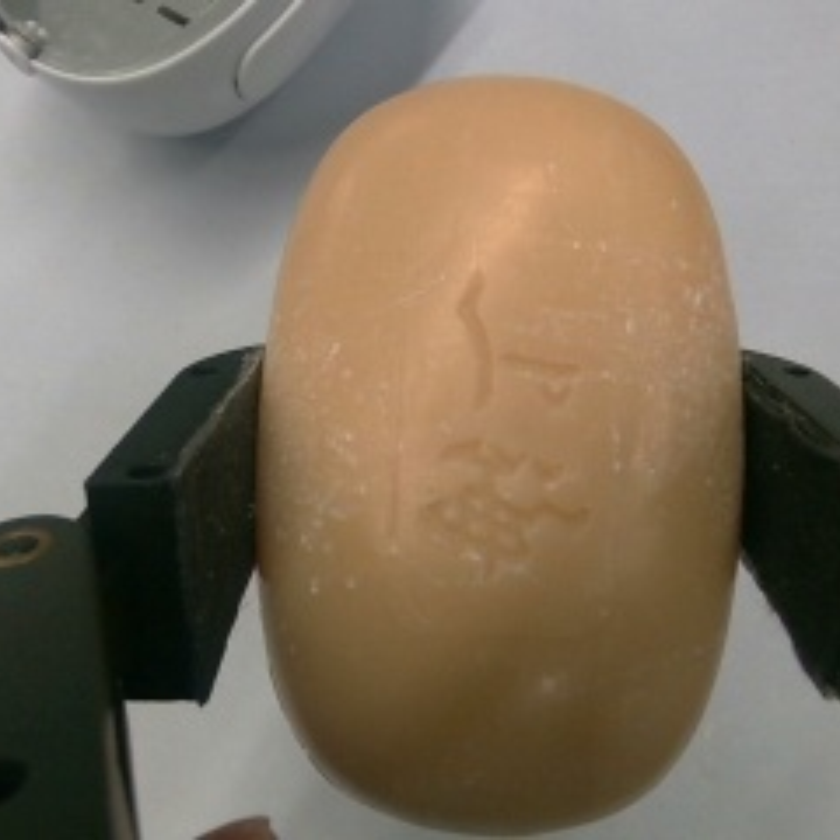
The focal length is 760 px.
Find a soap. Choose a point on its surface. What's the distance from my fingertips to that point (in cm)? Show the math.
Where the fingertips would meet: pixel (478, 387), depth: about 10.8 cm
Soap: pixel (502, 393), depth: about 7.7 cm
Forward = object depth - fingertip depth = 7.7 - 10.8 = -3.1 cm
Right of the fingertips: about 0.1 cm
Down from the fingertips: about 0.2 cm
Straight-line distance = sqrt(forward^2 + right^2 + down^2) = sqrt((-3.1)^2 + 0.1^2 + 0.2^2) = 3.1 cm
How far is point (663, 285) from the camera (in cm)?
8.4
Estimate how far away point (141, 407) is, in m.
0.200
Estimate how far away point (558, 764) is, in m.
0.080
